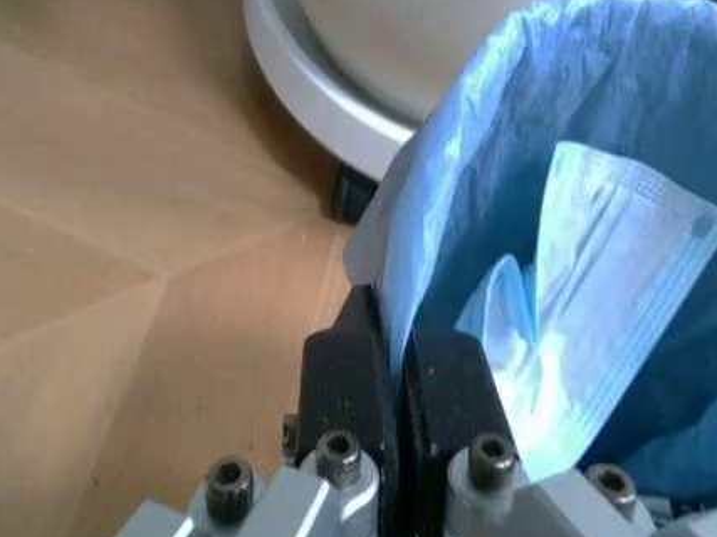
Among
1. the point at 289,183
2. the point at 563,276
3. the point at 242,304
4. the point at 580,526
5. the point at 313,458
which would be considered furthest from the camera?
the point at 289,183

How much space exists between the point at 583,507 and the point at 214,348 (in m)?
0.439

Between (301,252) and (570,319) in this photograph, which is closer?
(570,319)

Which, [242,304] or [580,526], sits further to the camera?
[242,304]

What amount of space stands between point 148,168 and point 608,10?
1.551ft

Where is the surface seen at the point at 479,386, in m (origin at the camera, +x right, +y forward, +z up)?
(0.023, 0.104, -0.017)

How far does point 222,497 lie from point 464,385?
4.8 centimetres

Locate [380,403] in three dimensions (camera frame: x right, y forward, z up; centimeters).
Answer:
(0.4, 9.9, -1.9)

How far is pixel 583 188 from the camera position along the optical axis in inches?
8.22

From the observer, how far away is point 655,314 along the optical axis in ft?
0.728

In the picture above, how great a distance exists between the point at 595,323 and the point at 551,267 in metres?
0.028

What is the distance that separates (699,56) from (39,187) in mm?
523

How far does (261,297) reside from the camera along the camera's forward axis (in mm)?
515

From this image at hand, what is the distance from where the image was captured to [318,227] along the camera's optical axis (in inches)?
22.53

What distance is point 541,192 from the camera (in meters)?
0.210

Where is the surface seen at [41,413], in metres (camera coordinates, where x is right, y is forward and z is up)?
(-0.252, 0.413, -0.086)

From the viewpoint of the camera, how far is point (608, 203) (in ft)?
0.699

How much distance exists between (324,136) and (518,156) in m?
0.352

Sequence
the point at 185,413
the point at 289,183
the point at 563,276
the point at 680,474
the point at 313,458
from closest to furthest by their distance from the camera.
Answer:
the point at 313,458 → the point at 563,276 → the point at 680,474 → the point at 185,413 → the point at 289,183

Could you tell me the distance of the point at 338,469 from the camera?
0.086 metres

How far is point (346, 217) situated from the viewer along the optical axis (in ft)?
1.896

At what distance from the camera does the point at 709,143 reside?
203 mm

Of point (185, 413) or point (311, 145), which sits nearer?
point (185, 413)
